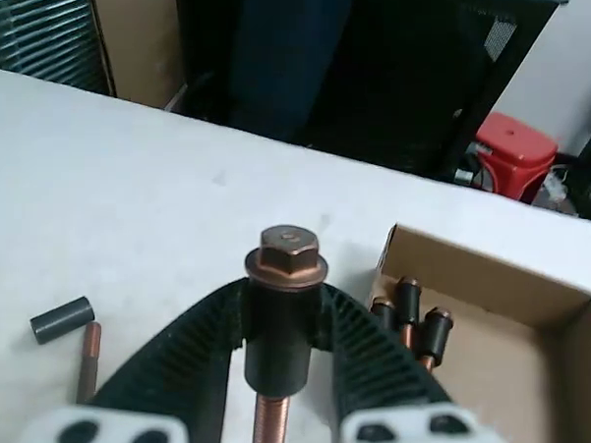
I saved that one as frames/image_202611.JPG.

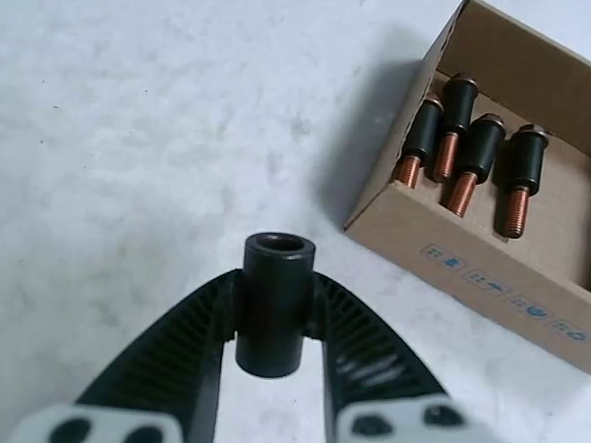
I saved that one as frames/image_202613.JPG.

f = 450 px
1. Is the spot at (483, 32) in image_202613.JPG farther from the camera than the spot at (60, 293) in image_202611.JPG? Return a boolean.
False
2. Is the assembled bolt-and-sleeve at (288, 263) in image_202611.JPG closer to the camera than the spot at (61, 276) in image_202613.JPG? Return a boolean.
True
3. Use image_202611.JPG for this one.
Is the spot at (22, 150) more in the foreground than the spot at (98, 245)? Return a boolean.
False
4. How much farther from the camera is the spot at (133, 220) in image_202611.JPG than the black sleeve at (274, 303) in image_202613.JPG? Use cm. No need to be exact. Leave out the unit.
26
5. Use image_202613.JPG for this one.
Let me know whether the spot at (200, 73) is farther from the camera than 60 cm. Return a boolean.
False
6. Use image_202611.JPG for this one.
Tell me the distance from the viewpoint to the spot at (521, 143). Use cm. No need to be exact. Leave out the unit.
113
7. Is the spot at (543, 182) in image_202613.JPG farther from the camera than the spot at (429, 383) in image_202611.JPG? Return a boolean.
True
